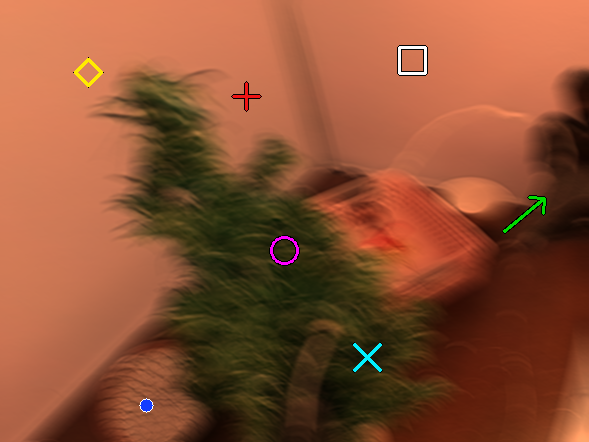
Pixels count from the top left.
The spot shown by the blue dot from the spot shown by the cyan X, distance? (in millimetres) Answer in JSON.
{"result_mm": 479}

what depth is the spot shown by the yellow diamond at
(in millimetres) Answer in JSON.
{"result_mm": 546}

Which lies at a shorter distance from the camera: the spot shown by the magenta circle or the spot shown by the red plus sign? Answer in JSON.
{"result": "spot shown by the magenta circle"}

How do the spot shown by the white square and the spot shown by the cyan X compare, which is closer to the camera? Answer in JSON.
{"result": "spot shown by the cyan X"}

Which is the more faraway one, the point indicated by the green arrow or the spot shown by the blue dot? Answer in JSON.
{"result": "spot shown by the blue dot"}

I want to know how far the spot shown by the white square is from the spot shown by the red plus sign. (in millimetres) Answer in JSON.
{"result_mm": 373}

